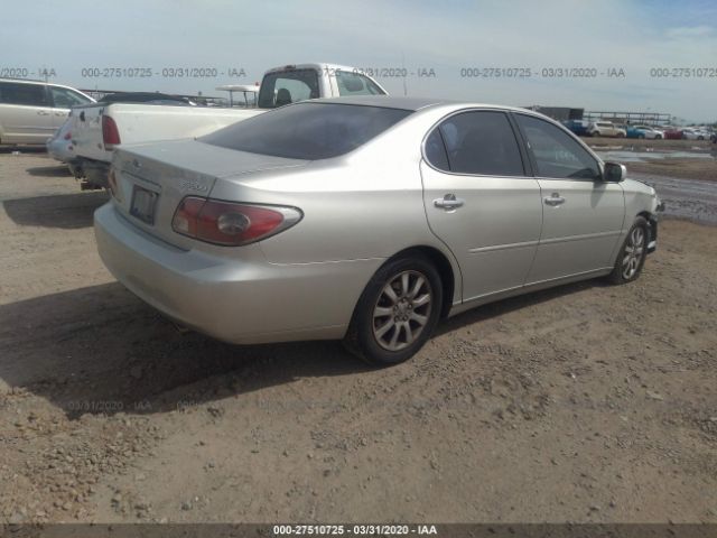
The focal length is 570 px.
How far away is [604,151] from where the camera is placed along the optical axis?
29297mm

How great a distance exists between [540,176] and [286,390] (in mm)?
2412

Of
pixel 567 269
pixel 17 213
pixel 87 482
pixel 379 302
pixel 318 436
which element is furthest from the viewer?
pixel 17 213

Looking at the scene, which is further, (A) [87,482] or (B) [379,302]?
(B) [379,302]

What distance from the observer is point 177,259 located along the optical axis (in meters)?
2.81

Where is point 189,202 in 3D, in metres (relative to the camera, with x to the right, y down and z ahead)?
(-0.83, -0.33, 2.81)

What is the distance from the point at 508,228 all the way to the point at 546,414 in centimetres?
130

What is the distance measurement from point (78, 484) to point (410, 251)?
2.01 meters

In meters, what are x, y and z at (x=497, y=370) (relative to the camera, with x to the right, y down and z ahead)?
(0.86, 0.62, 3.51)

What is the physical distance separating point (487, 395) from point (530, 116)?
2229 mm

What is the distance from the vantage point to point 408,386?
129 inches

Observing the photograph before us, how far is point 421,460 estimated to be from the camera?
8.59ft

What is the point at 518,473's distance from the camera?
258 cm

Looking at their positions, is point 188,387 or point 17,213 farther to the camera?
point 17,213

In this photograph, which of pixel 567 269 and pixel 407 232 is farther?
pixel 567 269

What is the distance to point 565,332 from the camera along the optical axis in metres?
4.16

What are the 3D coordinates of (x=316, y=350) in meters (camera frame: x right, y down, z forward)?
(-0.27, 0.52, 3.63)

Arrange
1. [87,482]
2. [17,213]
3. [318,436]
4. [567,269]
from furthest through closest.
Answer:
[17,213] → [567,269] → [318,436] → [87,482]

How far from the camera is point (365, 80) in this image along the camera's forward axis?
7922 mm

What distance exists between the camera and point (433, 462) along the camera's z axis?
2607 millimetres

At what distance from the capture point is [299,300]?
2.87m

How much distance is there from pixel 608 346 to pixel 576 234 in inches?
37.2

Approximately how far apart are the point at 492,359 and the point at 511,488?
1247 mm
